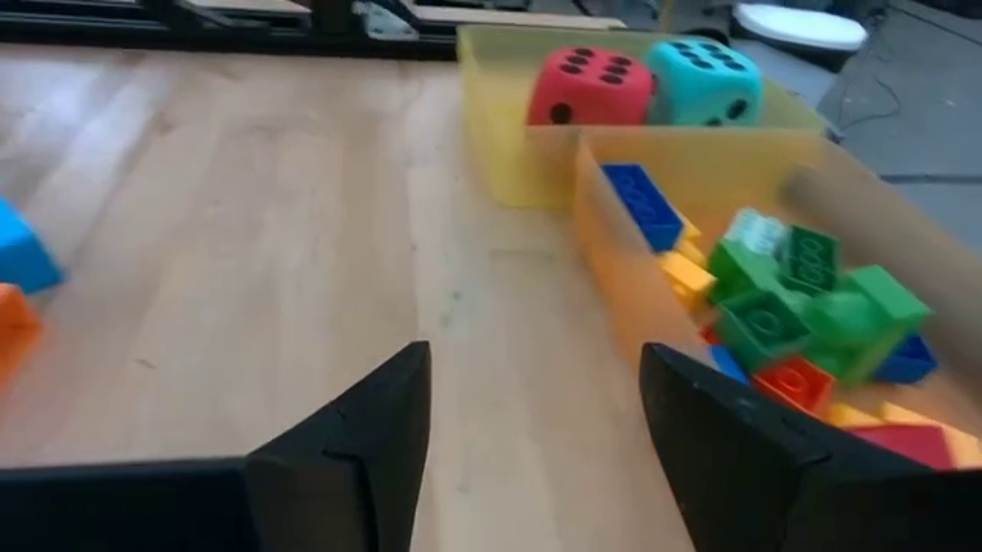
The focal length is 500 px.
how much to move the arm left or right and up or down so it lines up with the cyan die located at (705, 80)
No need to be exact.
right by 143 mm, then up by 65 mm
Should the TCP slide left or right to align with the red die located at (591, 85)?
right
gripper axis vs the yellow tray located at (499, 124): inside 20 mm? (yes/no)
no
how much further forward from the gripper tips to the yellow tray located at (499, 124)
No need to be exact.
239 mm
Tool tip moves 400 mm along its heading. Still short of the cyan die located at (705, 80) afterwards? (yes/no)
no
